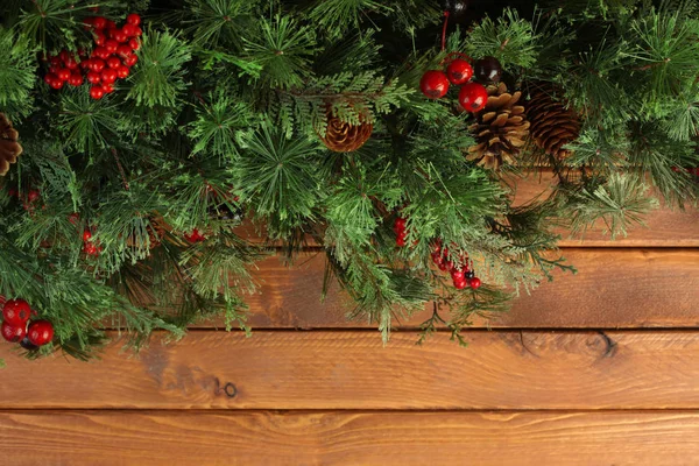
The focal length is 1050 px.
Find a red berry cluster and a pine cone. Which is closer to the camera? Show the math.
Red berry cluster: pixel (100, 57), depth ≈ 71.0 cm
Pine cone: pixel (499, 129), depth ≈ 82.8 cm
Comparison: 71.0 < 82.8
Answer: red berry cluster
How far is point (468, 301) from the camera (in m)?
1.02
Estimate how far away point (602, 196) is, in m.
0.86
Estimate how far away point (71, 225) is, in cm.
83.9
